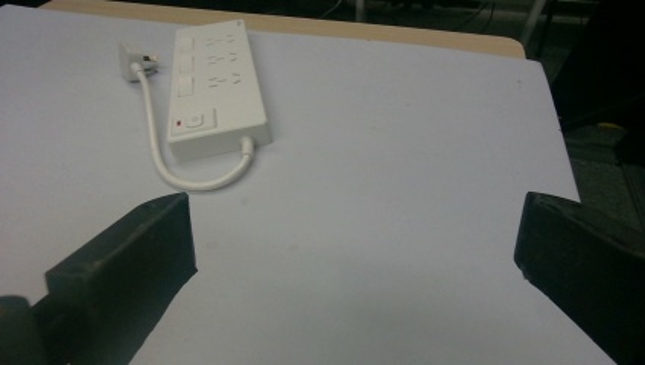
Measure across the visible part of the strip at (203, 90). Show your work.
Real size ≈ 8.7 cm
Opposite edges: (171, 91), (259, 89)
Size in pixels = √((259 − 171)² + (91 − 89)²) = 88 px
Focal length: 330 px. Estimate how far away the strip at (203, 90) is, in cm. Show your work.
Distance from the camera = focal length × real size / size in pixels = 330 × 8.7 / 88 = 32.6 cm
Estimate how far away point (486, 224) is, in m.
0.24
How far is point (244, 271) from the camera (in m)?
0.22
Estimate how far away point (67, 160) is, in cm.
29.8
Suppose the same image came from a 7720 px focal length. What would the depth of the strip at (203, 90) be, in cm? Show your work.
Distance from the camera = focal length × real size / size in pixels = 7720 × 8.7 / 88 = 763.2 cm
